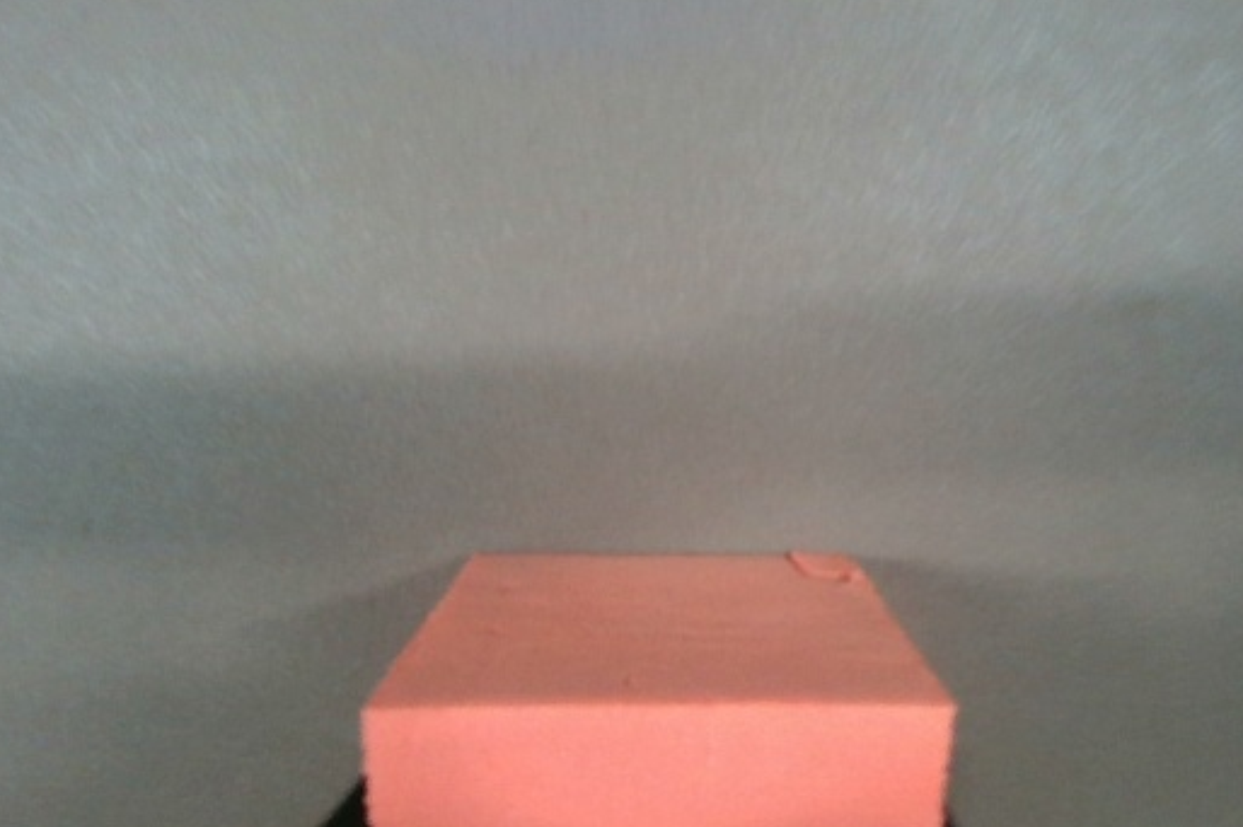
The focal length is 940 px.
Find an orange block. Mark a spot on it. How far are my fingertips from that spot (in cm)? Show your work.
Where the fingertips would meet: at (654, 812), depth ≈ 16.4 cm
Orange block: at (661, 772), depth ≈ 9.9 cm
Ahead = object depth - fingertip depth = 9.9 - 16.4 = -6.5 cm
Right of the fingertips ≈ 0.5 cm
Down from the fingertips ≈ -2.9 cm
Straight-line distance = √(ahead² + right² + down²) = √((-6.5)² + 0.5² + (-2.9)²) = 7.1 cm
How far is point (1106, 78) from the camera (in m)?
0.141
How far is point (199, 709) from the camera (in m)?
0.155
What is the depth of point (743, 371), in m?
0.148
